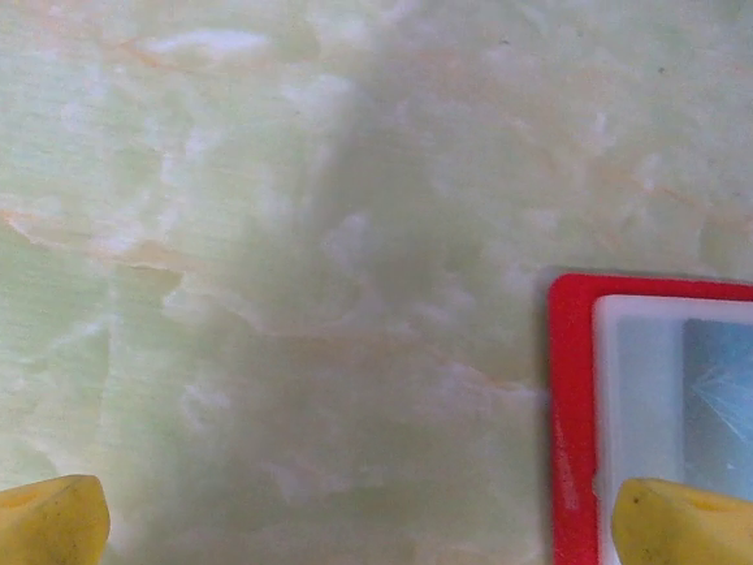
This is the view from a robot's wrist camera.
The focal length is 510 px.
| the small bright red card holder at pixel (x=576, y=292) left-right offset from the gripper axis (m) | right: 0.06 |
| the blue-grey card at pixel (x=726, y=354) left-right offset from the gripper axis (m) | right: 0.10 |
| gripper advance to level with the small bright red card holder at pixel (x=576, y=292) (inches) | 2 |
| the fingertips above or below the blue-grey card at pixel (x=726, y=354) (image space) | below |
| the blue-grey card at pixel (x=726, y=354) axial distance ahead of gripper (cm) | 4 |
